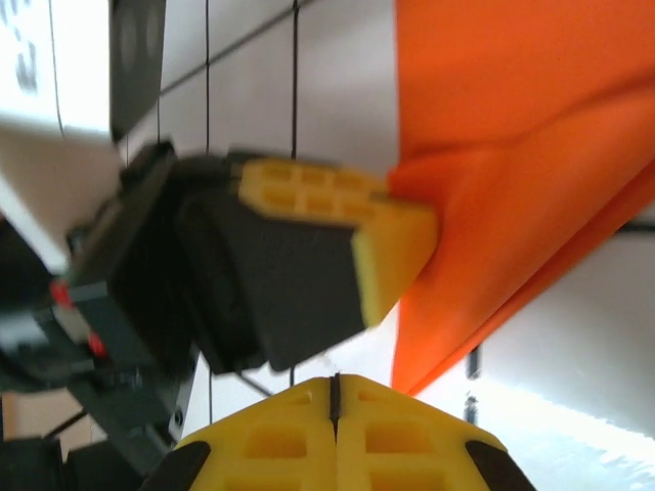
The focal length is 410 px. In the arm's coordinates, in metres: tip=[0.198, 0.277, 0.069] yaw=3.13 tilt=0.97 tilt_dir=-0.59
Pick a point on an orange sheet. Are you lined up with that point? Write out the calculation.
Orange sheet: at (528, 96)
Spot straight below the gripper: (471, 355)
Gap right in the picture ≈ 0.020 m
Gap up in the picture ≈ 0.076 m
Picture right, in the arm's axes = (cos(yaw), sin(yaw)) = (cos(3.13), sin(3.13)) = (-1.000, 0.012)
Picture up, in the arm's axes = (-sin(yaw), cos(yaw)) = (-0.012, -1.000)
Move = gap right × picture right + gap up × picture up = 0.020 × (-1.000, 0.012) + 0.076 × (-0.012, -1.000) = (-0.021, -0.076) m
Goal = tip + move = (0.198, 0.277) + (-0.021, -0.076) = (0.177, 0.201) m
Distance to move = √((-0.021)² + (-0.076)²) = 0.079 m
Lined up (within 0.02 m)? 0.079 ≥ 0.02, so no
